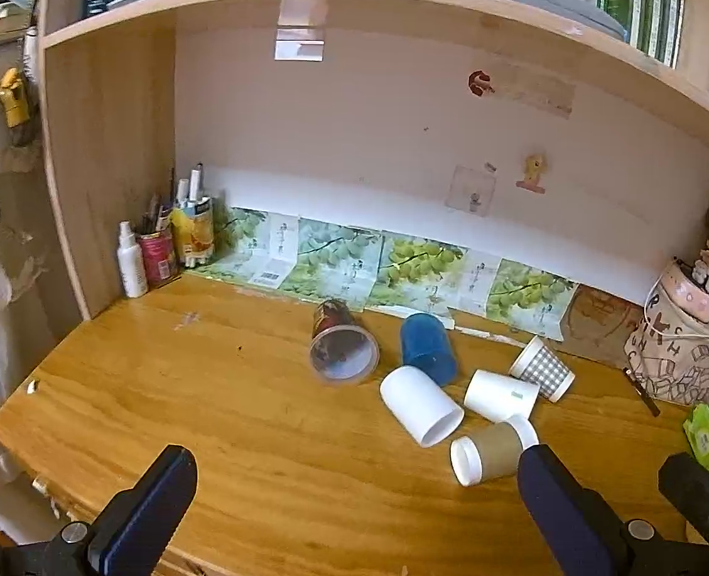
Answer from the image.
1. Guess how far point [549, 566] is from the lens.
29.0 cm.
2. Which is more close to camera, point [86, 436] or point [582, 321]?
Point [86, 436].
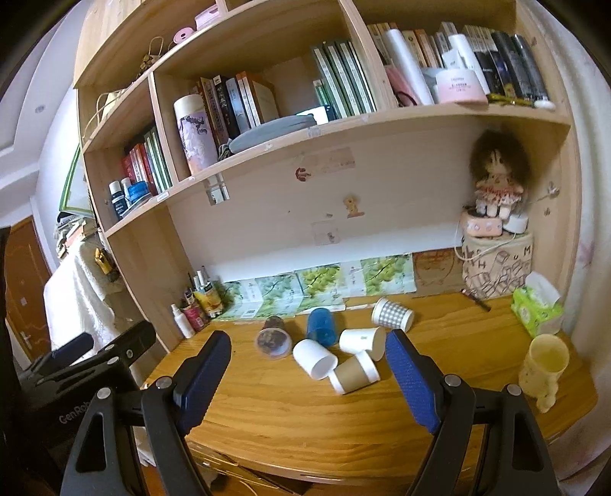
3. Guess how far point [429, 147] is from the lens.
50.6 cm.
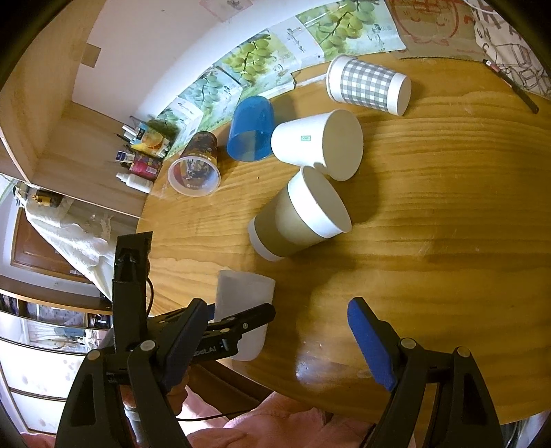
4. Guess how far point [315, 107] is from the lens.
26.9 cm.
